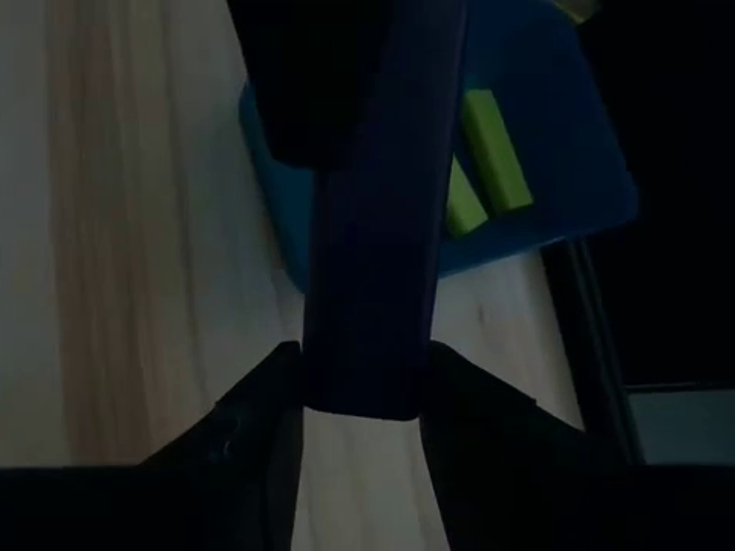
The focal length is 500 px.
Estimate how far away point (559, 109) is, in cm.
28.0
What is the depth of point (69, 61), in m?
0.209
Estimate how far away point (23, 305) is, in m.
0.181
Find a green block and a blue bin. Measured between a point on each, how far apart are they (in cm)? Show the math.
Green block: at (489, 143), depth ≈ 29.2 cm
Blue bin: at (524, 55), depth ≈ 28.3 cm
Difference in the image plane ≈ 5.1 cm
Depth difference = 29.2 - 28.3 = 0.9 cm
Straight-line distance = √(difference in the image plane² + depth difference²) = √(5.1² + 0.9²) = 5.2 cm
